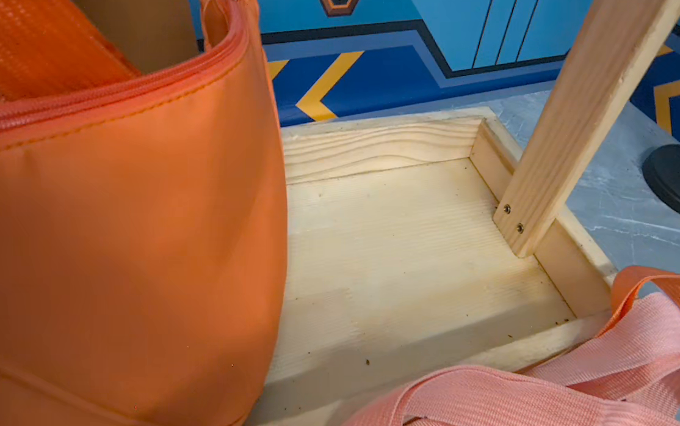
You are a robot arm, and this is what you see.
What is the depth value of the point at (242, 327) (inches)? 9.0
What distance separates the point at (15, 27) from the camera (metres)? 0.145
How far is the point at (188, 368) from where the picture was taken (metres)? 0.192
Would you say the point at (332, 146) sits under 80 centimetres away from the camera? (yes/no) Yes.
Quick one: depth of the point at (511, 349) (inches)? 9.2
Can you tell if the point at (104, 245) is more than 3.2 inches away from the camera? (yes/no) Yes.
